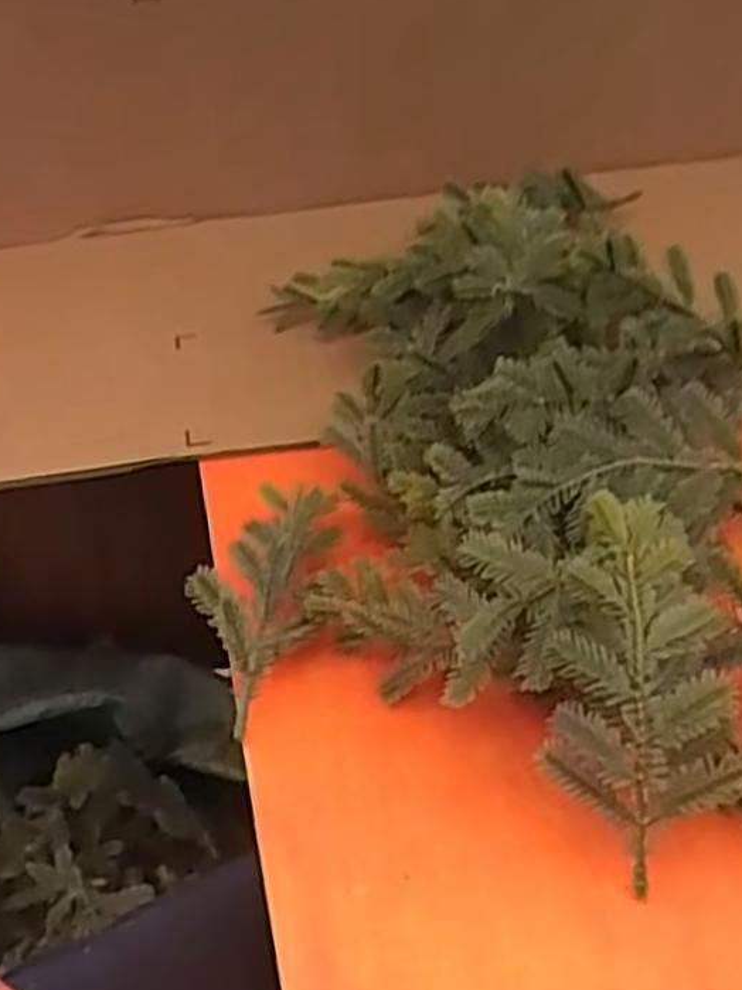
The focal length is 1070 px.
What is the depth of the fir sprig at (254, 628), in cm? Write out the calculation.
Endpoints: (318, 487), (238, 741)
Physical size ≈ 10.1 cm
Apparent size = √((318 − 238)² + (741 − 487)²) = 266 px
Distance = focal length × physical size / apparent size = 1070 × 10.1 / 266 = 40.6 cm
